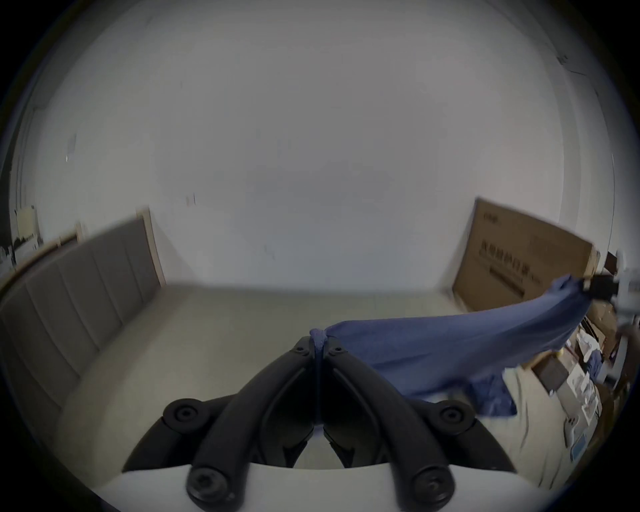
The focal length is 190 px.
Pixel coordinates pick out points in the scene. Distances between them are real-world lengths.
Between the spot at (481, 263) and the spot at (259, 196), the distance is 0.990 metres.
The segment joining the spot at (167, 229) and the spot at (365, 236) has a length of 0.858 metres.
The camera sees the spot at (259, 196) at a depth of 0.645 metres.
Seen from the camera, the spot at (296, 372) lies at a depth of 0.073 metres.
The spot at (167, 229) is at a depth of 0.660 metres.
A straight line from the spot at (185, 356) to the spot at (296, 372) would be 0.550 metres long.
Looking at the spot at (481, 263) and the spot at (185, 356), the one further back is the spot at (481, 263).
